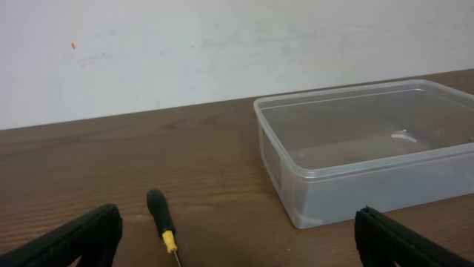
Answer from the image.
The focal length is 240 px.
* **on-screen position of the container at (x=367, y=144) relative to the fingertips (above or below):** above
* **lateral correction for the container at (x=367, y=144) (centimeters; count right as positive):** 23
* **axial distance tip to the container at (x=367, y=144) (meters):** 0.30
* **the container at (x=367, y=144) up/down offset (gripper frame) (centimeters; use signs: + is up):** -13
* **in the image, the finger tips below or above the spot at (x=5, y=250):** above
